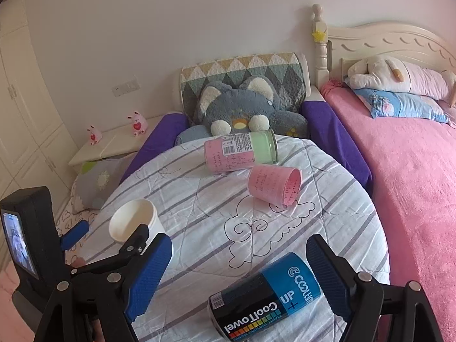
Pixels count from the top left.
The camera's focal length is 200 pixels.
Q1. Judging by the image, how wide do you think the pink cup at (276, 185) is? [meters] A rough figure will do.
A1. 0.06 meters

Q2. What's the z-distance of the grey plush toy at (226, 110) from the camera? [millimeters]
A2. 896 millimeters

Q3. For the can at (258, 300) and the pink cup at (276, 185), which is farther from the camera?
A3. the pink cup

